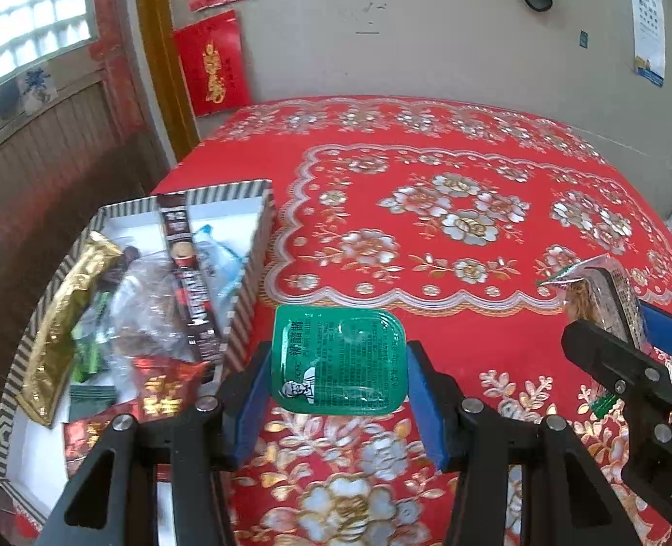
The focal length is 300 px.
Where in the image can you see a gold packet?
(64,322)

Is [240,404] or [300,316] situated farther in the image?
[300,316]

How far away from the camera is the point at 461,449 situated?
0.06 m

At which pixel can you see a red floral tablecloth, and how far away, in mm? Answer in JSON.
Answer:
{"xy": [462, 224], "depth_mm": 266}

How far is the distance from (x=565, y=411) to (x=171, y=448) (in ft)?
0.71

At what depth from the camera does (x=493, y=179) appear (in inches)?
12.79

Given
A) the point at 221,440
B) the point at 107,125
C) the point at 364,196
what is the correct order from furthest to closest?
1. the point at 107,125
2. the point at 364,196
3. the point at 221,440

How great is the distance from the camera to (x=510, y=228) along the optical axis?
0.26 m

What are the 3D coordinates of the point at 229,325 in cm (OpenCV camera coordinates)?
(-6.0, 3.0, 16.0)

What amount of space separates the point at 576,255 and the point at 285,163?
0.36 metres

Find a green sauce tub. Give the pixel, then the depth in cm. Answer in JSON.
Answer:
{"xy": [338, 358], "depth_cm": 10.9}

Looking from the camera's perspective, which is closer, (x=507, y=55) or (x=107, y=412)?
(x=107, y=412)

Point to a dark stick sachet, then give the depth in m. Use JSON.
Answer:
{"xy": [187, 273], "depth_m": 0.185}

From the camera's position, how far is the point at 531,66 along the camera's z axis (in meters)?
0.47

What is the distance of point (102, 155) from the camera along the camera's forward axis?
1.399 feet

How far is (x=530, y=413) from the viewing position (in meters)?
0.14

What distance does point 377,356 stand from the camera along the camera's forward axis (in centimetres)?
11.0

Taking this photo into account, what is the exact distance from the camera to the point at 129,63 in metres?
0.41

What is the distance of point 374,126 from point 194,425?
48.0 cm

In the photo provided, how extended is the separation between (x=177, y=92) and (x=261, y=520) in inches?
32.18

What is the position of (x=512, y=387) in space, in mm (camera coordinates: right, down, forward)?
(114, 74, 158)

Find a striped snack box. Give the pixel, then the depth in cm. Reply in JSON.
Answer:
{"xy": [250, 263], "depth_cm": 20.1}
